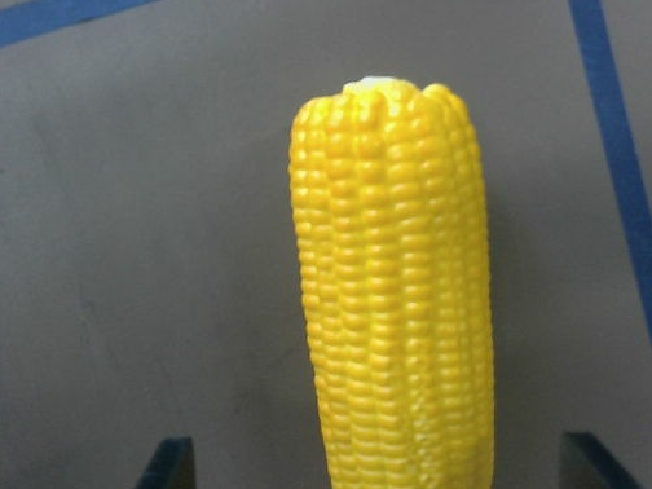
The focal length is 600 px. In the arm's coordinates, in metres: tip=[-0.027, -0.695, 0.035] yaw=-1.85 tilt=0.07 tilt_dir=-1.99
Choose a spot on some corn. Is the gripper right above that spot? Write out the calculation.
Corn: pixel (387, 173)
Where the gripper would land: (371, 449)
Gap right in the image ~ 0.002 m
Gap up in the image ~ 0.073 m
Image right, in the arm's axes = (cos(yaw), sin(yaw)) = (cos(-1.85), sin(-1.85)) = (-0.276, -0.961)
Image up, in the arm's axes = (-sin(yaw), cos(yaw)) = (0.961, -0.276)
Move = gap right * image right + gap up * image up = 0.002 * (-0.276, -0.961) + 0.073 * (0.961, -0.276) = (0.070, -0.022) m
New position = tip + move = (-0.027, -0.695) + (0.070, -0.022) = (0.043, -0.717) m
Distance to move = sqrt(0.070**2 + (-0.022)**2) = 0.073 m
Lined up (within 0.02 m)? 0.073 >= 0.02, so no
